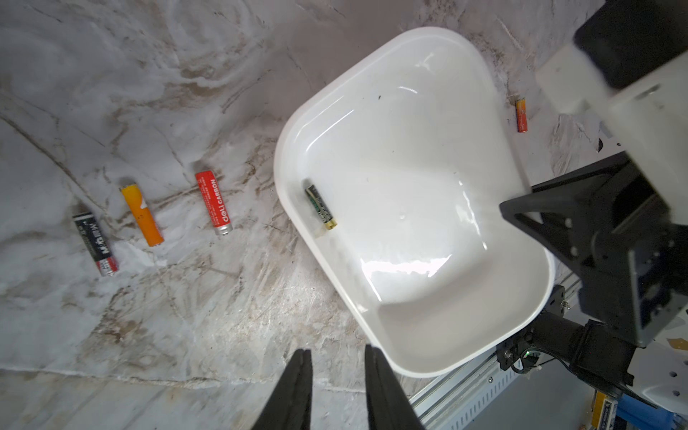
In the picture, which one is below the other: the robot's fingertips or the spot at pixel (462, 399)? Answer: the spot at pixel (462, 399)
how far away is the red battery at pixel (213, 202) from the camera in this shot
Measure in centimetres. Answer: 19.0 cm
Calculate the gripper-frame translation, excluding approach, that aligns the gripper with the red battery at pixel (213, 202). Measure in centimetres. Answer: 9.9 cm to the left / 1.6 cm up
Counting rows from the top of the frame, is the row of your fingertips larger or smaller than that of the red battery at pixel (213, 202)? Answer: larger
